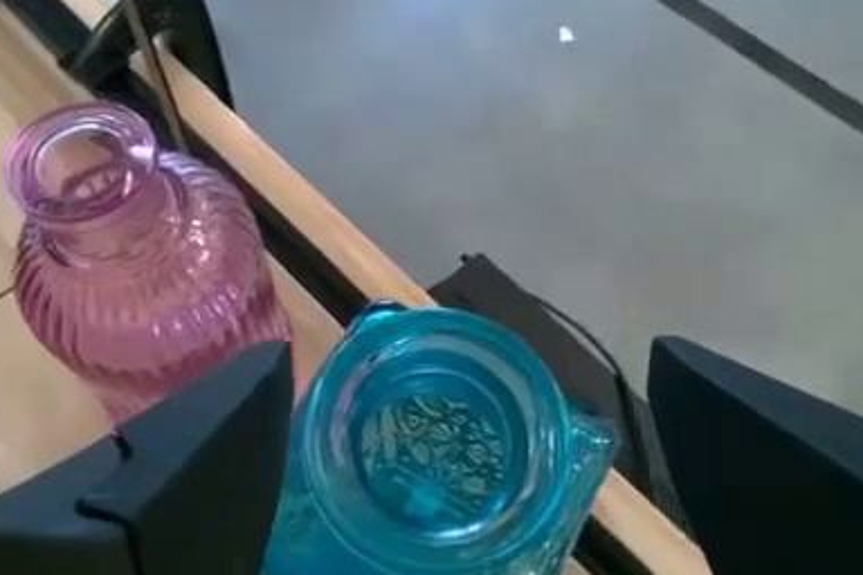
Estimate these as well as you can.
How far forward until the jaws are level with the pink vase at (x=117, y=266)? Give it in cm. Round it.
Something like 5 cm.
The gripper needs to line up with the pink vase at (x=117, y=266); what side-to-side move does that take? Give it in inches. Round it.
From here, 3 in to the left.
